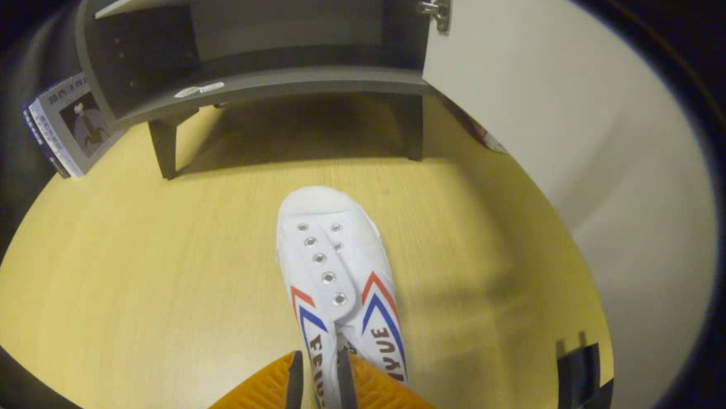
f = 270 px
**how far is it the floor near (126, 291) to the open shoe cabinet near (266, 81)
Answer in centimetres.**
27.8cm.

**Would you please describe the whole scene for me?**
A white sneaker with red and blue stripes lies on a yellowish wood-look surface, with orange gripper fingers at its near end. Beyond it stands a dark grey cabinet on short legs with its pale door open to the right. On the left, a box or book with a picture on its front leans near the cabinet.

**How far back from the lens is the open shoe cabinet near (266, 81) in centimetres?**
22.3cm.

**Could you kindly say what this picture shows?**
The picture shows a gripper at a white sneaker with red and blue stripes, in front of an open dark grey cabinet.

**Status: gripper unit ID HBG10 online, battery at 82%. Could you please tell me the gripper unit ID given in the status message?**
The gripper unit ID is HBG10.

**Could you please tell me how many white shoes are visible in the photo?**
There is one white shoe visible.

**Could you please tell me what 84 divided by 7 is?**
It is 12.

